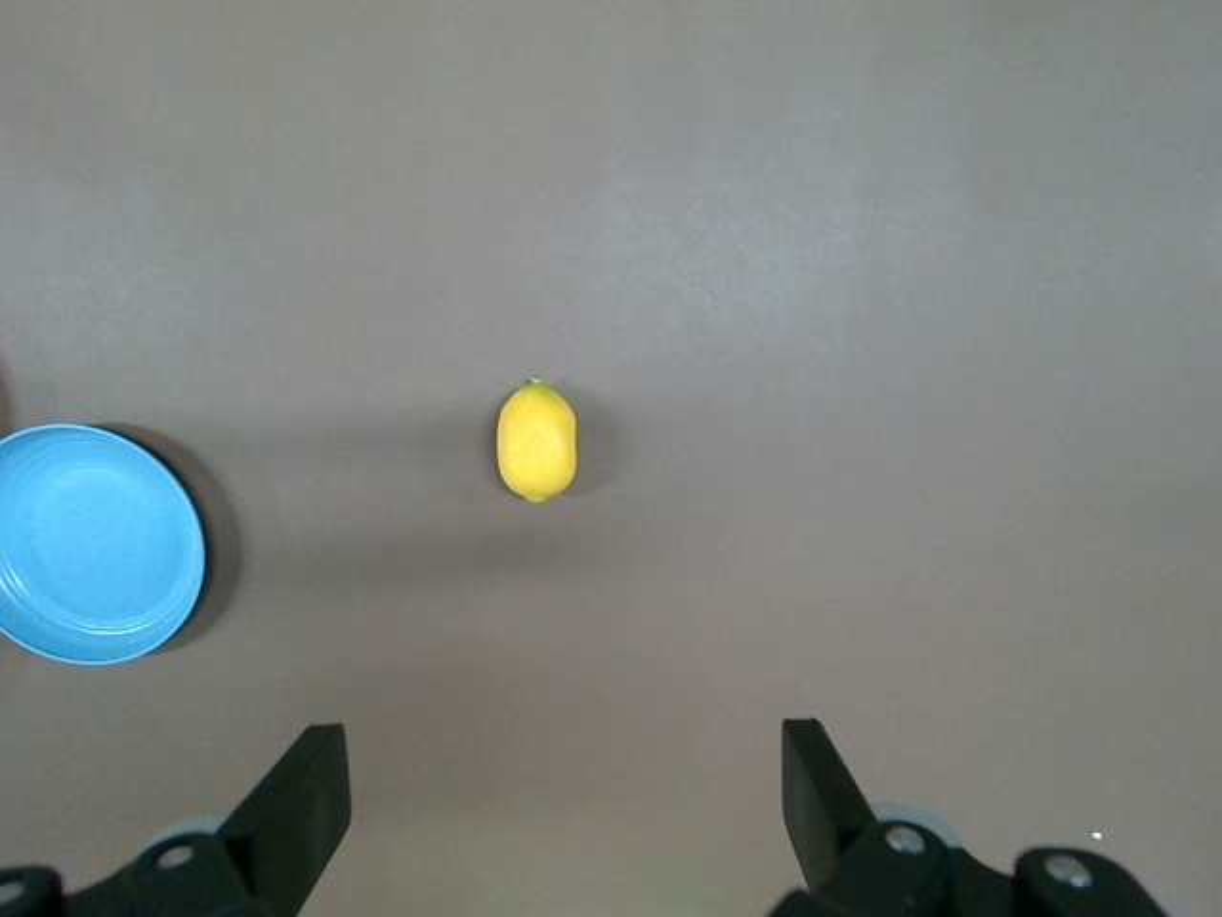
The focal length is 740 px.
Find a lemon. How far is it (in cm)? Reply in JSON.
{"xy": [537, 428], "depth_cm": 53.7}
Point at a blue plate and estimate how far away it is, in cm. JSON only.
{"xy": [100, 526], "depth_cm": 60.0}
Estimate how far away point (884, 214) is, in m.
0.559
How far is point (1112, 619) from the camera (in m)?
0.619
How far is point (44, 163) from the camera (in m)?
0.555
